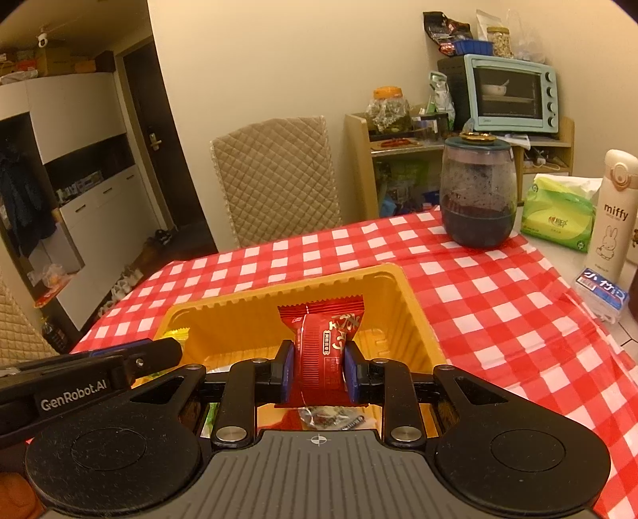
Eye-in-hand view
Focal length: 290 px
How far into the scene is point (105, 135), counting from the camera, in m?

1.971 m.

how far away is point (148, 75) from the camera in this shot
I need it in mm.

2120 mm.

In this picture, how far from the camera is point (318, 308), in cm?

15.2 cm.

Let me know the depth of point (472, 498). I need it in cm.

3.5 cm.

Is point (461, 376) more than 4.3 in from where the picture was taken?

No.

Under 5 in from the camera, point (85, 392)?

Yes.

